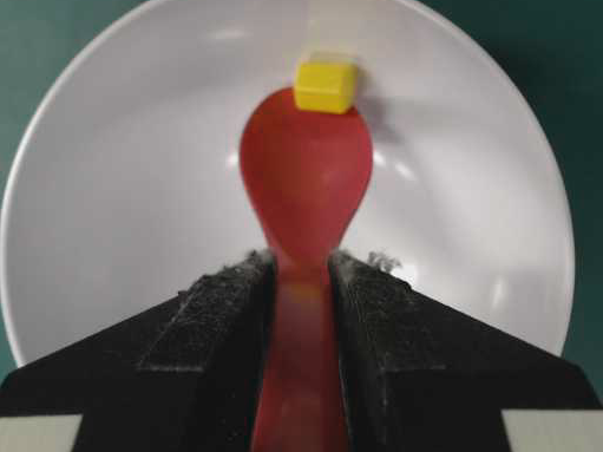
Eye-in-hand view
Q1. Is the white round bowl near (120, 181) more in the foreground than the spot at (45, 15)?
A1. yes

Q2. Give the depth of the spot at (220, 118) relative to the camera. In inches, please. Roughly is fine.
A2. 10 in from the camera.

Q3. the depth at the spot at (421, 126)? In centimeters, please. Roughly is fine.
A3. Around 23 cm.

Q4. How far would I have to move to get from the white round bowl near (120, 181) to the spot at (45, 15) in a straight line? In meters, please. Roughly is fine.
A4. Approximately 0.09 m.

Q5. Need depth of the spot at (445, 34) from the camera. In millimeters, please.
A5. I'd say 193 mm.

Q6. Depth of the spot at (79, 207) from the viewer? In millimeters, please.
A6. Maybe 227 mm.

